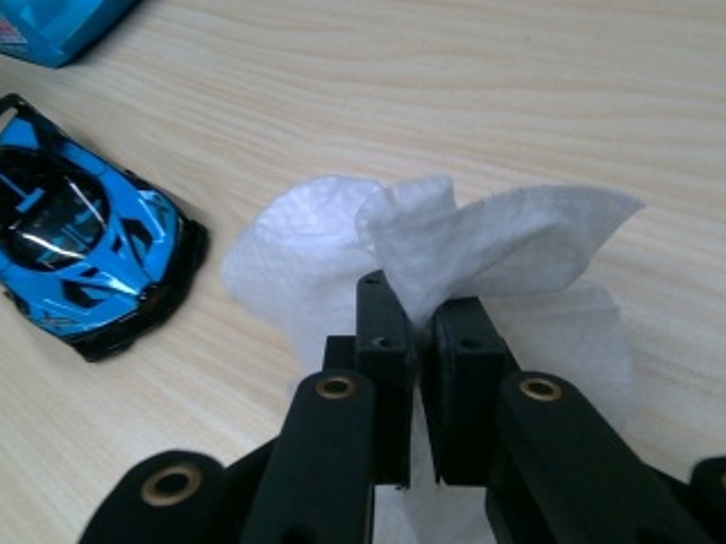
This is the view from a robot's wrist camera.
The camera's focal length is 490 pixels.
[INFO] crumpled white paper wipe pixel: column 425, row 257
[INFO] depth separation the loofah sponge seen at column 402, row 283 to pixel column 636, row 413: loofah sponge not found
